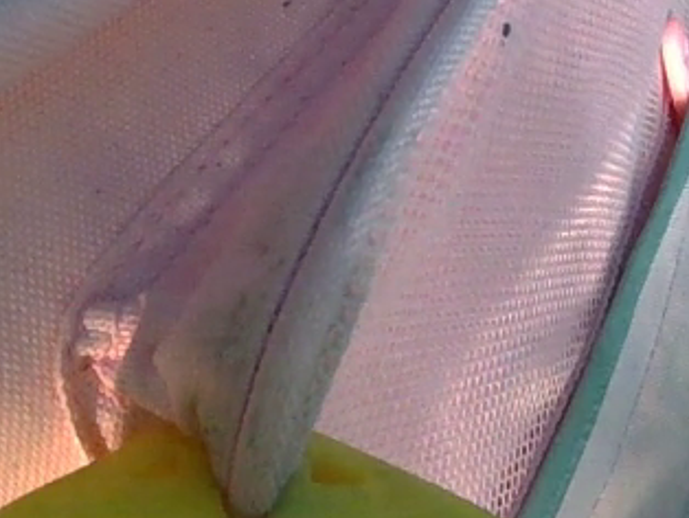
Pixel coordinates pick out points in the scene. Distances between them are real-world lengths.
The spot at column 163, row 424 to the spot at column 266, row 440, how far? Tell me briefly. -> Around 0.014 m, point to point.
What distance is the spot at column 378, row 494 from the camera at? Tell me briefly. -> Roughly 0.078 m from the viewpoint.
Camera distance of the spot at column 163, row 424? Tell me briefly. -> Around 0.087 m.
